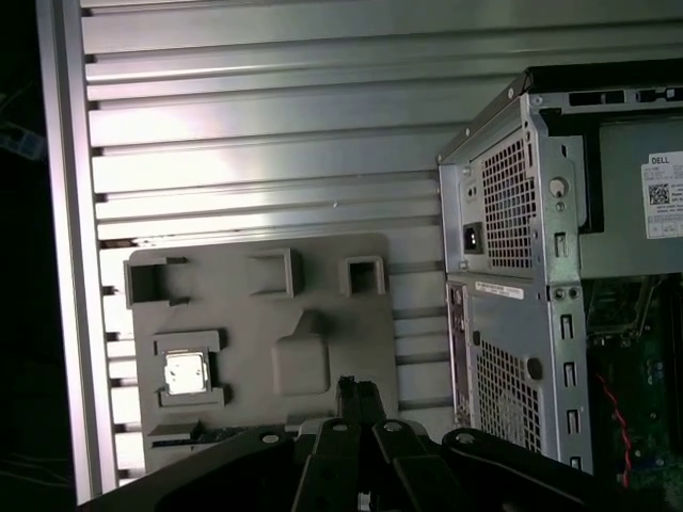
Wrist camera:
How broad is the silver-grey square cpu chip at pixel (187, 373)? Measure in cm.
3 centimeters or so.

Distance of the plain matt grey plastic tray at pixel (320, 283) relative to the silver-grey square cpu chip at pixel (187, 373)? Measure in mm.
Just about 132 millimeters.

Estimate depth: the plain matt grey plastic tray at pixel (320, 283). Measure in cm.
Close to 36 centimeters.

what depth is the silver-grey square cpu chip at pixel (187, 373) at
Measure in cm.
34 centimeters.

